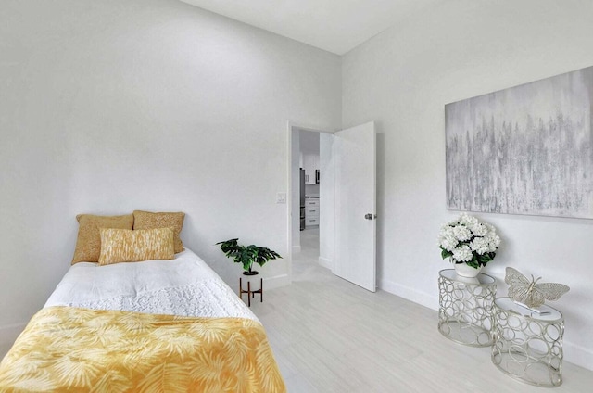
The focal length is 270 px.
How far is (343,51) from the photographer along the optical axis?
375 centimetres

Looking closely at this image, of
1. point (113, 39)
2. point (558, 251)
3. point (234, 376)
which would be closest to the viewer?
point (234, 376)

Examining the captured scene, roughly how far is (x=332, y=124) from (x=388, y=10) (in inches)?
55.9

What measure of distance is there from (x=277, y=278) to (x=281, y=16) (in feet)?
9.84

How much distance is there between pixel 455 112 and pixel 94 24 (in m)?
3.32

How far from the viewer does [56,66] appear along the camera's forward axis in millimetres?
2242

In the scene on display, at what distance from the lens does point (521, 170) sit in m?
2.10

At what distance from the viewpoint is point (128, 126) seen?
2.50m

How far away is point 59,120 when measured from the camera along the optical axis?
226 centimetres

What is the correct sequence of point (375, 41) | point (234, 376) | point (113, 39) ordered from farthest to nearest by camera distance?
1. point (375, 41)
2. point (113, 39)
3. point (234, 376)

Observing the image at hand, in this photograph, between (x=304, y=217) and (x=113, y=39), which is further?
(x=304, y=217)

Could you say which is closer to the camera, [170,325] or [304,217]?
[170,325]

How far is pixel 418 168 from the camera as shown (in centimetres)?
291

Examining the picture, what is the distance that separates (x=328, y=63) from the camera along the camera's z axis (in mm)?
3758

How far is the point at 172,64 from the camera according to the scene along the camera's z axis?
2701mm

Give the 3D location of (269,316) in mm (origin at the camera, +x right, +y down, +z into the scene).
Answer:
(-261, 1145, 2598)

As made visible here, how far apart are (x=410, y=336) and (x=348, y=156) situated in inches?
85.0

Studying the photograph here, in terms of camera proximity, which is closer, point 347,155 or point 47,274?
point 47,274

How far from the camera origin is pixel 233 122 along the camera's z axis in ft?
9.97

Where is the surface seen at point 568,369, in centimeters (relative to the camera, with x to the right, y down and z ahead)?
(184, 117, 184)

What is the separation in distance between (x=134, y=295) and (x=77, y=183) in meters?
1.39

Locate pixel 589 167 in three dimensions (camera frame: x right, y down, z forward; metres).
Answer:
(1.92, -0.19, 1.78)

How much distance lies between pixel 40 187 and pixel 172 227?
3.42ft
